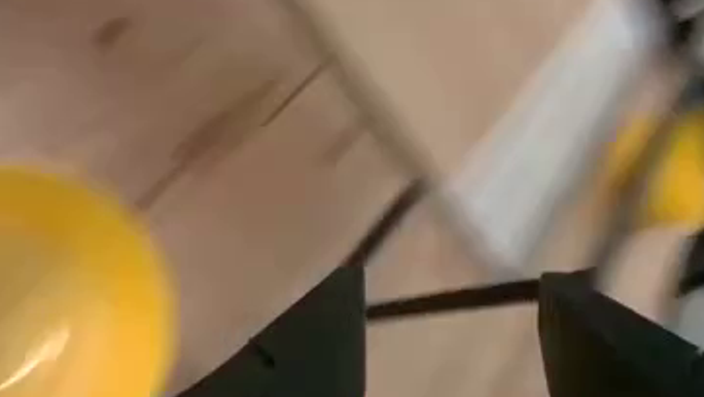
[request] How much distance lies between pixel (107,347) and pixel (90,310), point to point? (in m) Just the number.
[reply] 0.018
[request] How far back from pixel (107,347) is pixel (177,255) along the optical axis? (in m) Just the number.
[reply] 0.044
[request] Depth estimate for pixel (397,80), please. (in m) Just the number.
[reply] 0.414
[request] Depth estimate for pixel (105,90), please. (in m) Just the number.
[reply] 0.304
[request] What's the camera's distance to pixel (90,310)? (in m) Just the number.
[reply] 0.270
